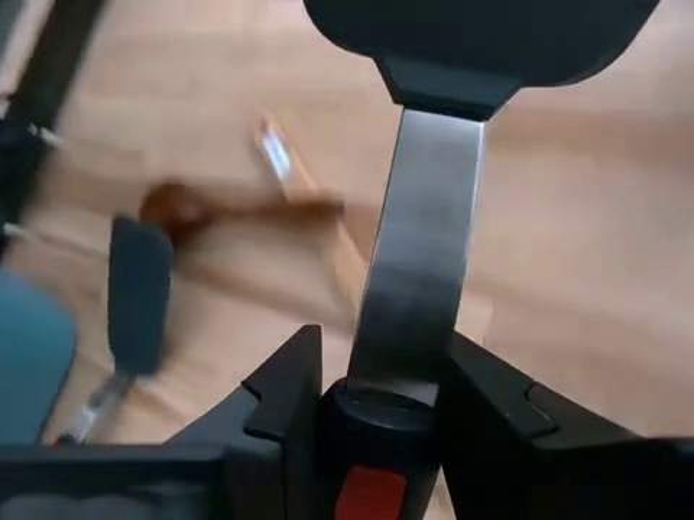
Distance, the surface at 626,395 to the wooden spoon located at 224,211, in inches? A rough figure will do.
11 inches.

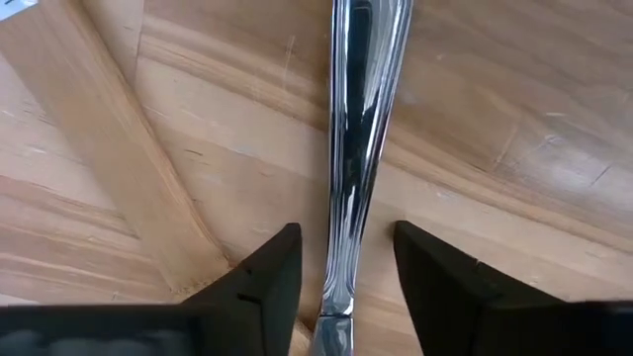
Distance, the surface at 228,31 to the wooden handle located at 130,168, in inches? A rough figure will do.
2 inches.

